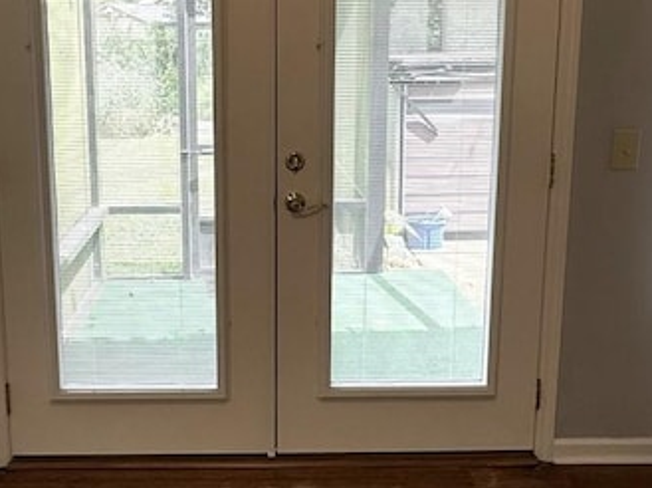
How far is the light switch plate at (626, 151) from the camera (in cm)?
204.1
